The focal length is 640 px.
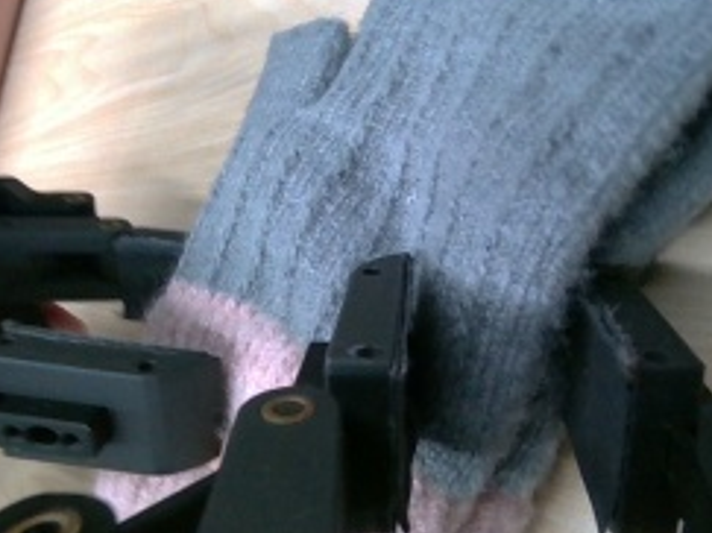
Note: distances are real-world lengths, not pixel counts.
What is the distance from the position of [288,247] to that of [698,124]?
0.250ft

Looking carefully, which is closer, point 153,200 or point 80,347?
point 80,347

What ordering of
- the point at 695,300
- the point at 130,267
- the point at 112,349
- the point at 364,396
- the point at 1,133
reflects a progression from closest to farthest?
the point at 364,396
the point at 695,300
the point at 112,349
the point at 130,267
the point at 1,133

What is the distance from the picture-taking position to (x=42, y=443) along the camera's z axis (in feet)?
0.384

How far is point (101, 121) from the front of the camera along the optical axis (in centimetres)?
27.5

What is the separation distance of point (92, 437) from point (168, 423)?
1.2 centimetres

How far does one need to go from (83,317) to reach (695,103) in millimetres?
228

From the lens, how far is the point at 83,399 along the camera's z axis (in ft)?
0.380

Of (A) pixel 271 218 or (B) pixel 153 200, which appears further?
(B) pixel 153 200

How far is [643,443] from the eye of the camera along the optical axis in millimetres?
65

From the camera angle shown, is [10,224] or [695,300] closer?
[695,300]

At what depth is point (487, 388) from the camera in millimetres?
94

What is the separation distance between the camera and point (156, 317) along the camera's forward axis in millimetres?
145

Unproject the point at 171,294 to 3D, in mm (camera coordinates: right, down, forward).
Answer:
(-39, 6, 142)

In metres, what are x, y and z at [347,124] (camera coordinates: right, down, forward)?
(-0.001, -0.029, 0.130)

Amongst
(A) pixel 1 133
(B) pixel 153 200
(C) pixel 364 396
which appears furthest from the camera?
(A) pixel 1 133

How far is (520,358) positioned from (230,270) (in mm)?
63

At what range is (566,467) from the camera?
0.345ft

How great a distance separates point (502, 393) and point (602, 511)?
0.024 meters

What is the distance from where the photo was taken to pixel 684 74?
0.280 feet

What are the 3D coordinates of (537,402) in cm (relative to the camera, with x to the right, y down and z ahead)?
(2.9, 2.1, 9.8)

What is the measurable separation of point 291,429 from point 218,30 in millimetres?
186

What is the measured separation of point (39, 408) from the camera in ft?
0.379
